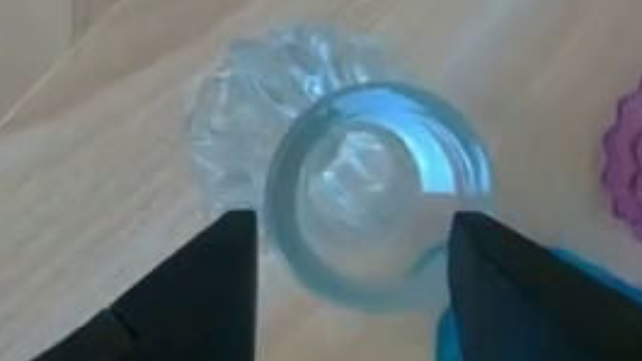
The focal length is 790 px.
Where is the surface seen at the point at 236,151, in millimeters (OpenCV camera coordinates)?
(-25, -9, 232)

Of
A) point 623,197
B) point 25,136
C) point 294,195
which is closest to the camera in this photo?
point 294,195

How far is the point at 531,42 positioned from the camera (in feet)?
0.81

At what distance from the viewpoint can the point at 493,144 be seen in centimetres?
25.1

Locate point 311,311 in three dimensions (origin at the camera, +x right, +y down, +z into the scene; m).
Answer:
(-0.003, 0.040, 0.248)

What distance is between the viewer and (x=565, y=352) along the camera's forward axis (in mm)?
74

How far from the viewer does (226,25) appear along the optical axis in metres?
0.23

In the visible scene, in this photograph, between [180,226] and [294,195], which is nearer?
[294,195]

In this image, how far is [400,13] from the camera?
0.24 m

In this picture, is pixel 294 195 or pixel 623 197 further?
pixel 623 197

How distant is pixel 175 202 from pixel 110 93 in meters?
0.04

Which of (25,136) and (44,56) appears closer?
(25,136)

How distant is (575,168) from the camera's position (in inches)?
10.12

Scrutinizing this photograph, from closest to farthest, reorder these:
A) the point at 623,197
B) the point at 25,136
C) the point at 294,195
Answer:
the point at 294,195 < the point at 25,136 < the point at 623,197

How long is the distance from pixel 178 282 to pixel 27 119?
6.31 inches

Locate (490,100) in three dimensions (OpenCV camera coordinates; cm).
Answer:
(5.3, -2.5, 24.8)

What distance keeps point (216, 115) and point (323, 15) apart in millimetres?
44

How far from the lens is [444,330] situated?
0.26 m

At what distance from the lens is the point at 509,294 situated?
0.09 metres

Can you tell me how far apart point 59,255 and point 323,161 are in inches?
5.03

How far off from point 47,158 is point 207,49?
56mm

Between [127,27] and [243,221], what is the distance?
14.0 centimetres

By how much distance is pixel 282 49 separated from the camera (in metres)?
0.23
